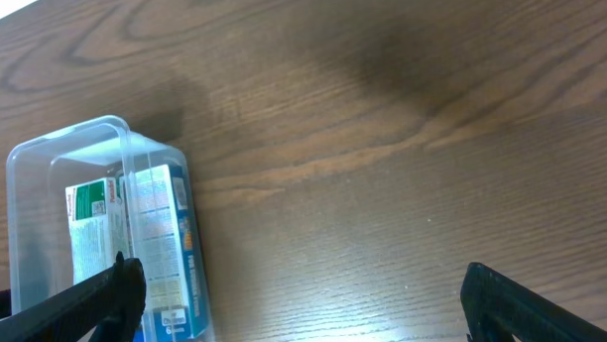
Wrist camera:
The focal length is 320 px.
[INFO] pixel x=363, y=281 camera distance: 29 cm
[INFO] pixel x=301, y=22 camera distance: 34 cm
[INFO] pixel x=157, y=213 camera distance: 32 cm
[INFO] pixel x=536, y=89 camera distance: 27 cm
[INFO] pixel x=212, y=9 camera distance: 36 cm
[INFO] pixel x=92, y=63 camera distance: 40 cm
